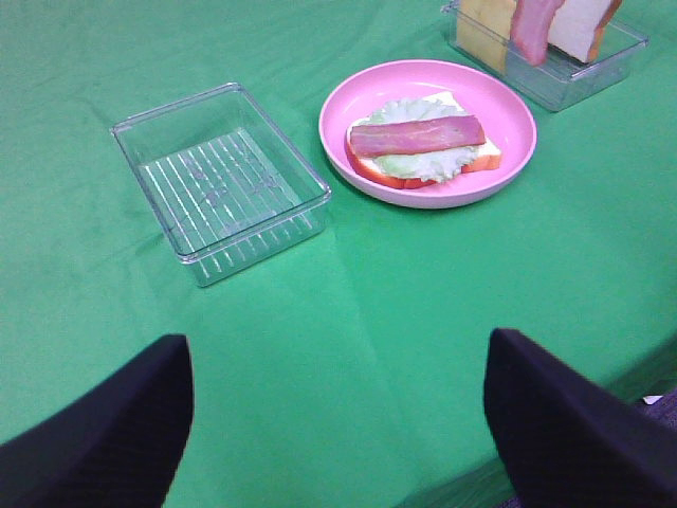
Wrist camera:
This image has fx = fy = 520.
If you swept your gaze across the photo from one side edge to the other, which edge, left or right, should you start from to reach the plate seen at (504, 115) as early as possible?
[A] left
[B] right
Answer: B
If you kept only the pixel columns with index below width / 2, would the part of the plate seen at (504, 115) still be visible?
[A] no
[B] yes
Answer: A
